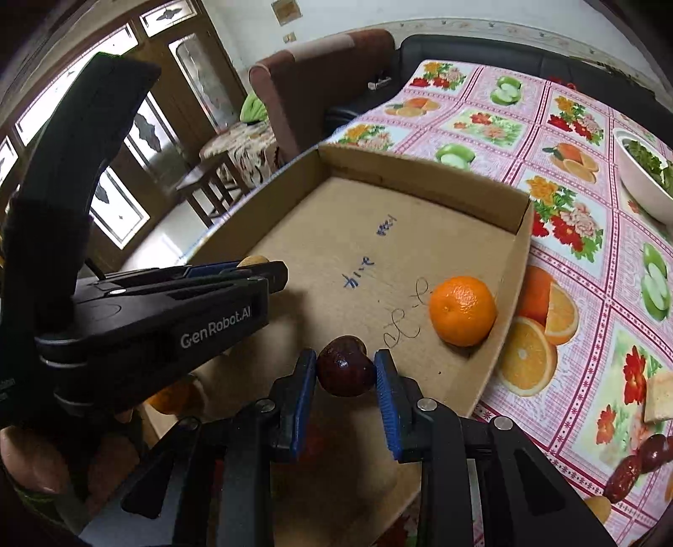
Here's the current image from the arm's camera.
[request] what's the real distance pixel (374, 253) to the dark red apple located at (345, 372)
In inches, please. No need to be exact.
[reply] I get 4 in.
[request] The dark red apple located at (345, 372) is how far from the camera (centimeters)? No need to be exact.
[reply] Roughly 11 cm.
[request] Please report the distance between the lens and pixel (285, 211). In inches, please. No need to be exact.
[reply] About 9 in.
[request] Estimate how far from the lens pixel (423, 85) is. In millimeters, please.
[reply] I'd say 327 mm.
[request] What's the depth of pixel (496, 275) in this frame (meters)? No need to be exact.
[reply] Pixel (496, 275) sits about 0.15 m away.
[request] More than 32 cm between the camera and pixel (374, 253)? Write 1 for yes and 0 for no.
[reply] 0
